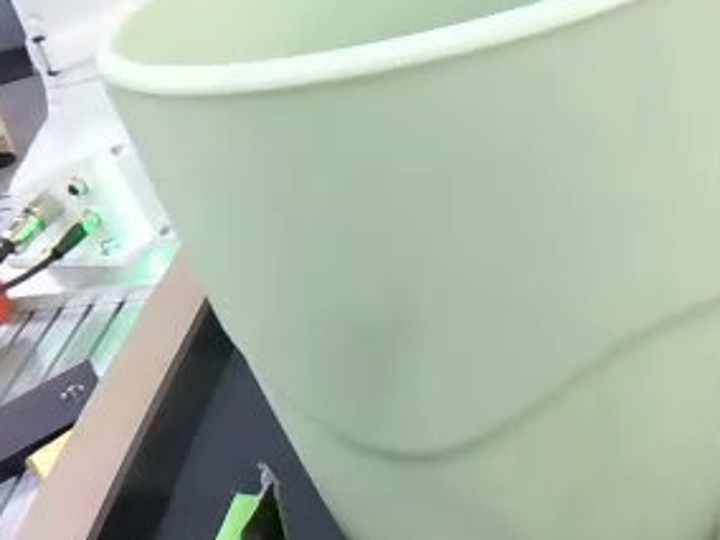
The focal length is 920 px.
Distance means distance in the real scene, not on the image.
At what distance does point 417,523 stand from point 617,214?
54mm

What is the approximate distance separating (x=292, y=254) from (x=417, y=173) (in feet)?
0.056

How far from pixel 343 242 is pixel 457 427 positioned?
2.9 centimetres

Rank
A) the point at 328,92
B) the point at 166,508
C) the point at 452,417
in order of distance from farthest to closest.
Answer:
1. the point at 166,508
2. the point at 452,417
3. the point at 328,92

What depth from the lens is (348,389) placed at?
0.107 m

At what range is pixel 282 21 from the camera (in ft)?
0.484

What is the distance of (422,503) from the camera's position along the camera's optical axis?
119 mm

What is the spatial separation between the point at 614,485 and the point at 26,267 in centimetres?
65.9

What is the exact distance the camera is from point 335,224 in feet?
0.295

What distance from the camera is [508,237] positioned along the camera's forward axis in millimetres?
90

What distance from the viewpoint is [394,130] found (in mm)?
82

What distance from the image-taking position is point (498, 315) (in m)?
0.095

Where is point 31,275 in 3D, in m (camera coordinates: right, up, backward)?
(-0.248, -0.004, -0.664)

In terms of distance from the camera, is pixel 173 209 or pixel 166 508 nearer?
pixel 173 209

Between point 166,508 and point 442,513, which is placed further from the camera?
point 166,508

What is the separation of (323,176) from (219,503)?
7.87 inches

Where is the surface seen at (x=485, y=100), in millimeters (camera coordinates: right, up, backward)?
(11, 15, -81)

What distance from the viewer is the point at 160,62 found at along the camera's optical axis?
123 millimetres

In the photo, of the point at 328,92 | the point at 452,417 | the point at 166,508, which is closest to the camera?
the point at 328,92

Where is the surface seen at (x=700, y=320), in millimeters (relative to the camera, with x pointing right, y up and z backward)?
(42, -6, -109)

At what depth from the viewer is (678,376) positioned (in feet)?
0.366

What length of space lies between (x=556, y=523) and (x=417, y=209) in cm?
5.5
